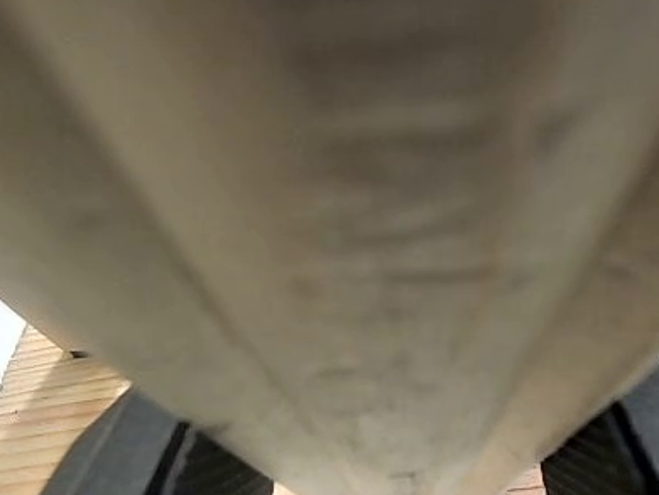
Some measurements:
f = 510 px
The spot at pixel x=208, y=228 is how far from the camera in metres? Answer in JSON.
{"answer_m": 0.043}
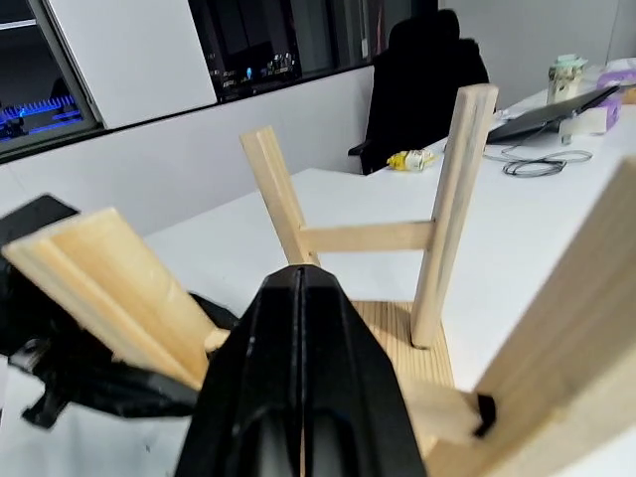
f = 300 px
The spot at pixel x=26, y=448 is how far from the camera in metres? Answer in JSON.
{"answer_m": 0.300}
